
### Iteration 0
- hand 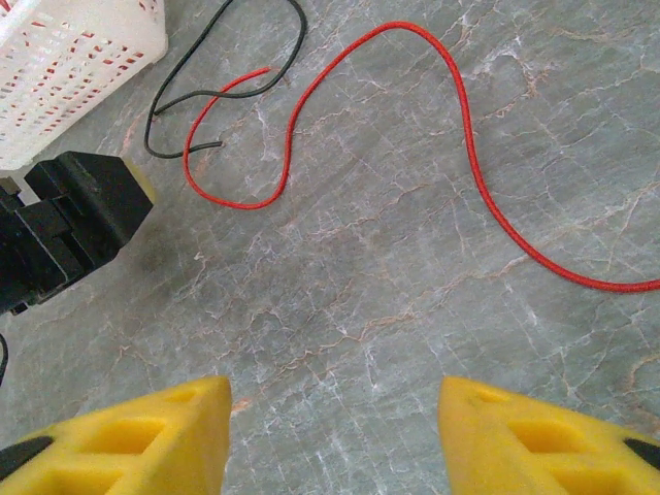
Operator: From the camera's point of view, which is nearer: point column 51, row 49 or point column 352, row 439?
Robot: Point column 352, row 439
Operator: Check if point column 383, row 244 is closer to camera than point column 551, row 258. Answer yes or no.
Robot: No
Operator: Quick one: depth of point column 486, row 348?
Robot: 171mm

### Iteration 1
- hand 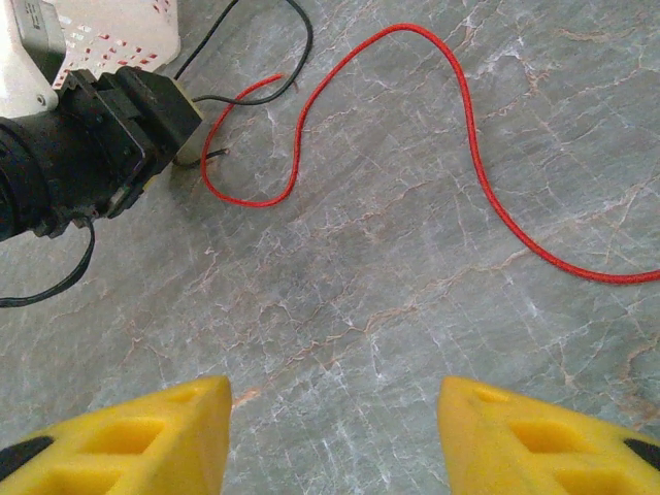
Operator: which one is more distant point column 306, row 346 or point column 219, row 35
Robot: Point column 219, row 35
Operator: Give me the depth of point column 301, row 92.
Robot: 267mm
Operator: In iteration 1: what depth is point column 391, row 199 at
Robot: 215mm

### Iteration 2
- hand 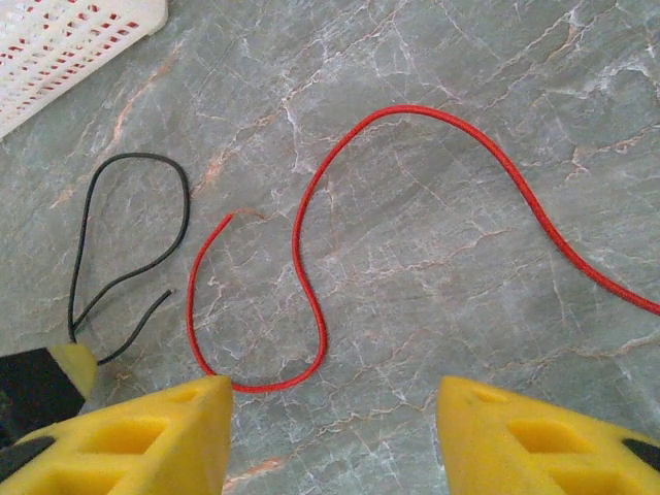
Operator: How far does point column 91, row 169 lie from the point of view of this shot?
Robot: 313mm
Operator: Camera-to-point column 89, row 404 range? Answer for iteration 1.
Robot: 333mm
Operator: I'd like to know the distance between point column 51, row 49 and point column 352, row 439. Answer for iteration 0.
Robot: 337mm

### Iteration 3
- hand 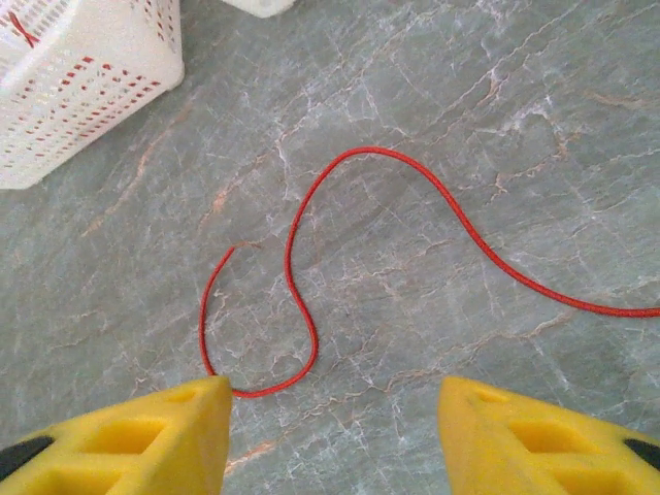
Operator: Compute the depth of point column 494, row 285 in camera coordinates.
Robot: 187mm
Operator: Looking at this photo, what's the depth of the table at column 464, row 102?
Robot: 211mm
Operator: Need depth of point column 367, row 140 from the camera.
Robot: 238mm
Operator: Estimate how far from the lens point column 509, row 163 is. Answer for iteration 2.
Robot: 164mm
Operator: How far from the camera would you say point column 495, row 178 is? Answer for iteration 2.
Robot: 167mm
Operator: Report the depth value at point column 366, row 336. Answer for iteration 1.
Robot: 209mm
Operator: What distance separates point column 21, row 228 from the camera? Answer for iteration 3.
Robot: 461mm
